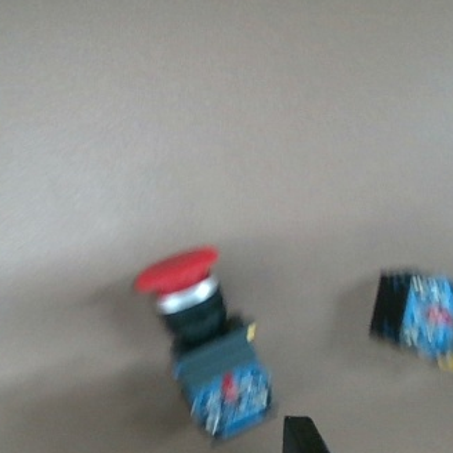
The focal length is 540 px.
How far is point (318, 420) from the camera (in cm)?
26.3
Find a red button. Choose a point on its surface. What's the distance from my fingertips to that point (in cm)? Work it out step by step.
Where the fingertips would meet: at (126, 428), depth ≈ 16.4 cm
Red button: at (176, 274), depth ≈ 23.4 cm
Ahead = object depth - fingertip depth = 23.4 - 16.4 = 7.0 cm
Right of the fingertips ≈ 1.7 cm
Down from the fingertips ≈ -4.1 cm
Total distance = sqrt(ahead^2 + right^2 + down^2) = sqrt(7.0^2 + 1.7^2 + (-4.1)^2) = 8.3 cm
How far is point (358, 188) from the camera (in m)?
0.271
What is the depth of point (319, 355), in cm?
26.5
